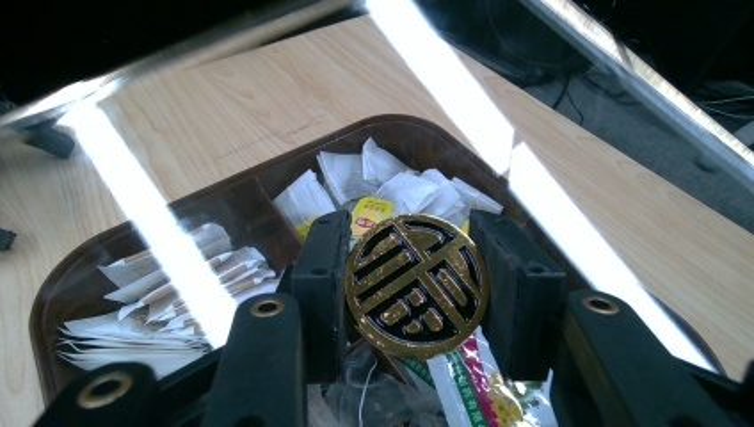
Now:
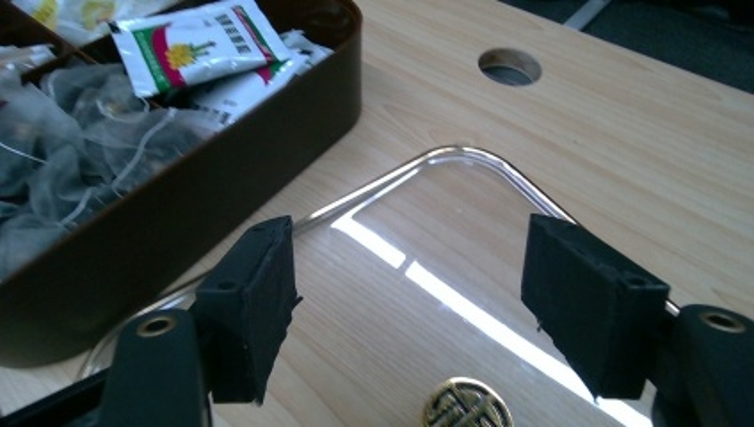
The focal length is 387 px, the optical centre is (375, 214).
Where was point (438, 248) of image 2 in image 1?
out of view
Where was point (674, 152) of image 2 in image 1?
out of view
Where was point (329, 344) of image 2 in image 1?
out of view
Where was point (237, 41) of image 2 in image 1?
hidden
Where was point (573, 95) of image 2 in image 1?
out of view
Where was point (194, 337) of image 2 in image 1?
on the gripper
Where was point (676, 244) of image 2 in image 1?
out of view
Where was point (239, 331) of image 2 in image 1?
on the gripper
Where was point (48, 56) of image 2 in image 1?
hidden
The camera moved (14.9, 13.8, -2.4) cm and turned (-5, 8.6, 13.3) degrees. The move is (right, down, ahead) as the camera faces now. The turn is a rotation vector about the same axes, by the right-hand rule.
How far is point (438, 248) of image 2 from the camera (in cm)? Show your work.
Match in image 1: out of view, so can't triangulate
Depth: about 21.2 cm
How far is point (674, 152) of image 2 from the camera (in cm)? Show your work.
Match in image 1: out of view, so can't triangulate
Depth: about 25.7 cm
